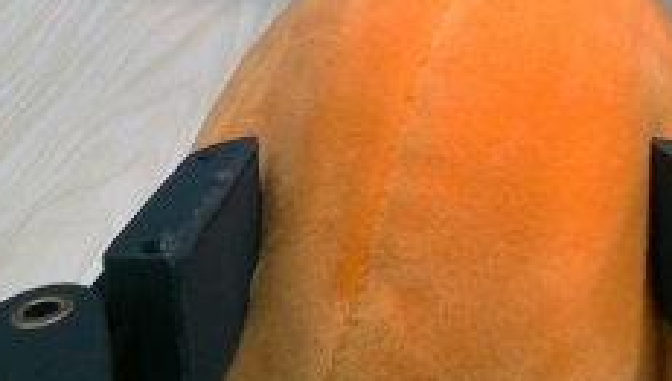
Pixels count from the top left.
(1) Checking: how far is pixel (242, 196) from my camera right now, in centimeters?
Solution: Roughly 8.7 cm from the viewpoint.
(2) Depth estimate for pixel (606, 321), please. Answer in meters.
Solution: Maybe 0.081 m.
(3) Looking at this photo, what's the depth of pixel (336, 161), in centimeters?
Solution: Maybe 8.8 cm.
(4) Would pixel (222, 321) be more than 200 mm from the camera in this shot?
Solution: nope
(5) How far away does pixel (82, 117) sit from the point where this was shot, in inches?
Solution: Maybe 9.6 in.
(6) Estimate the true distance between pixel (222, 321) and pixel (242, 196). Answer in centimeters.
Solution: ~1.6 cm
